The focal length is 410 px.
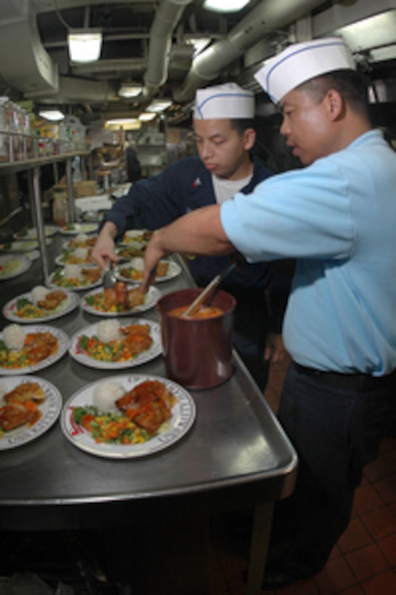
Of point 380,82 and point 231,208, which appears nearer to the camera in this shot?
point 231,208

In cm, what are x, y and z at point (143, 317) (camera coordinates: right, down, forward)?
(-30, 11, 223)

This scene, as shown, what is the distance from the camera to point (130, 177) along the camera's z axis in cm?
883

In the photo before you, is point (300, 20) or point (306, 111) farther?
point (300, 20)

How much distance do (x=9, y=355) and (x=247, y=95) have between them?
6.22 ft

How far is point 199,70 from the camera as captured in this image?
7.21 m

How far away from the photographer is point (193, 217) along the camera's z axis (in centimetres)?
131

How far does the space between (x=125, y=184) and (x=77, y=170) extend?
4.49ft

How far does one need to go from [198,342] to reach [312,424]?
703 millimetres

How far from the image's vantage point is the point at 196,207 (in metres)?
2.61

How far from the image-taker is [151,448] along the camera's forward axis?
4.05 feet

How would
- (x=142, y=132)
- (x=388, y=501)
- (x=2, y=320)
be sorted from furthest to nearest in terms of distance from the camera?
(x=142, y=132), (x=388, y=501), (x=2, y=320)

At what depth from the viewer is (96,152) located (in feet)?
33.2

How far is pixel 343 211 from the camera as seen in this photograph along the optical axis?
1153 millimetres

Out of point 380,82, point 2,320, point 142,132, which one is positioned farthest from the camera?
point 142,132

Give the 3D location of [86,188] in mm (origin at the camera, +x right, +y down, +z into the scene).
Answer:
(-1595, -1564, 5879)

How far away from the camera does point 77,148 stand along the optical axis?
4715 millimetres

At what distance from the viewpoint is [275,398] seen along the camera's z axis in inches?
150

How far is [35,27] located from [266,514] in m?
6.74

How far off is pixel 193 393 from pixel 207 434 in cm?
22

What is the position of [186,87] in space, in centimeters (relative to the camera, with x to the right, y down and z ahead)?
(-28, -486, 949)

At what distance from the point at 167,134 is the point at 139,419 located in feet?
42.6

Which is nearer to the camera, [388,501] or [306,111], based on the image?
[306,111]
